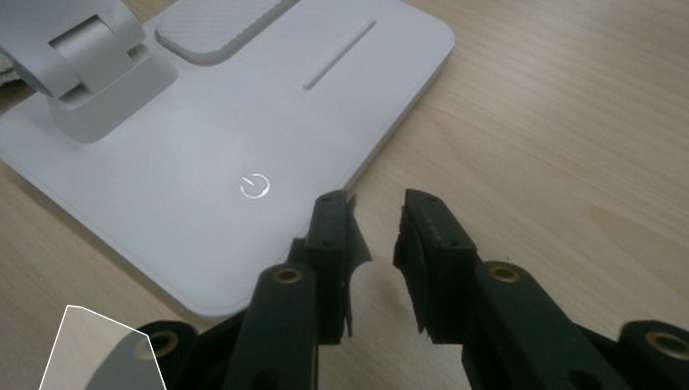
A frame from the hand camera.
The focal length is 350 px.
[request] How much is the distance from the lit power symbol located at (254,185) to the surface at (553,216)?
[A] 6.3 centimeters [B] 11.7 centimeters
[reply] B
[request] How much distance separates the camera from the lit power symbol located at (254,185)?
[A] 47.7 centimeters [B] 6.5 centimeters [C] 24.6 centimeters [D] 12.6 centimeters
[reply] D
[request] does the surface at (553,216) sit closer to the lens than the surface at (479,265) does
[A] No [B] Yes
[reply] A
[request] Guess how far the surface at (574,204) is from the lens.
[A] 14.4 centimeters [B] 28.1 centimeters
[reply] A
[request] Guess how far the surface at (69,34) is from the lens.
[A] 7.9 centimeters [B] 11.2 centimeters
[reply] B
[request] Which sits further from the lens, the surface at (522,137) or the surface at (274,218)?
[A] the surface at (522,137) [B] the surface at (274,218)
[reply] A
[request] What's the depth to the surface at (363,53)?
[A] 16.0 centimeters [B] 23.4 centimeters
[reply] A
